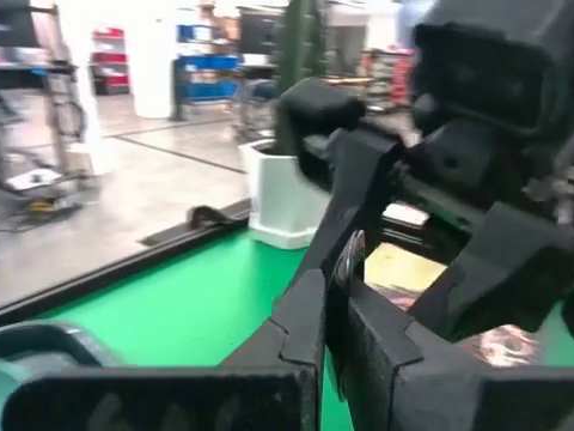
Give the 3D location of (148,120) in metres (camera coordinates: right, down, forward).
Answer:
(-1.937, -1.334, 5.478)

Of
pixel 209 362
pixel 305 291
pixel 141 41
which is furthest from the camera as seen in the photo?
pixel 141 41

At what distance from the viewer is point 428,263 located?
510mm

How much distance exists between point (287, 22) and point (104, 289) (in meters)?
0.41

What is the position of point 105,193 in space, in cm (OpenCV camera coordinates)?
(-142.9, -17.4, 307.8)

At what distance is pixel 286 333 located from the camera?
0.226ft

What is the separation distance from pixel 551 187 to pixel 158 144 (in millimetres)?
4745

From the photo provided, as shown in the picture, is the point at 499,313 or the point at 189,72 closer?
the point at 499,313

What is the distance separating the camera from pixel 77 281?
1.488 feet

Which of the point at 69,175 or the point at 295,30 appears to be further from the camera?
the point at 69,175

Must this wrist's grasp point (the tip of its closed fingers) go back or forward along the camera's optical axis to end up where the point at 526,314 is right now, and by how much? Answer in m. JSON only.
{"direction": "forward", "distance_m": 0.038}

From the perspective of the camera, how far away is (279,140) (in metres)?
0.55

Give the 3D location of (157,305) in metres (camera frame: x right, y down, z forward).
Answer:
(-0.147, 0.102, 0.440)

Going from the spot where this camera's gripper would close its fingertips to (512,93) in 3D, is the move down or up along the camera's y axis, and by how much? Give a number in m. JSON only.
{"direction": "up", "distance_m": 0.064}

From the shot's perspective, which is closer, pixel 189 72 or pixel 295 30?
pixel 295 30

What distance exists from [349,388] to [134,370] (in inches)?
2.37

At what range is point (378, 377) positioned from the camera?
0.07 m

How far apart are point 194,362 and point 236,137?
190.27 inches

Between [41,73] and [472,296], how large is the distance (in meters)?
3.37

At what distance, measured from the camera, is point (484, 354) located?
14.33 inches

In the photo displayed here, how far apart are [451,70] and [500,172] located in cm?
4.7

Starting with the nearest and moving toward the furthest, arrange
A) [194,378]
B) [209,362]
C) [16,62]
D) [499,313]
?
1. [194,378]
2. [499,313]
3. [209,362]
4. [16,62]

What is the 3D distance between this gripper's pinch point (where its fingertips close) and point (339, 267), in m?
0.01

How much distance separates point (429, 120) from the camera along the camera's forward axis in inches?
6.87

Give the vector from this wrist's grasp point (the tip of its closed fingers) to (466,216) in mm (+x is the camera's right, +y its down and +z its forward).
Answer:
(65, -20, 55)

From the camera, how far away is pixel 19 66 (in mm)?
2719

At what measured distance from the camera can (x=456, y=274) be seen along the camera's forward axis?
0.478ft
